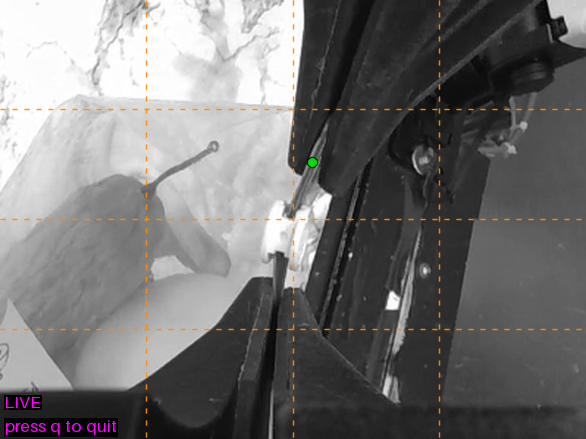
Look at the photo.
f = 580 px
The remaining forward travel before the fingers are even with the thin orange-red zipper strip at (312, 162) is 0.7 in.
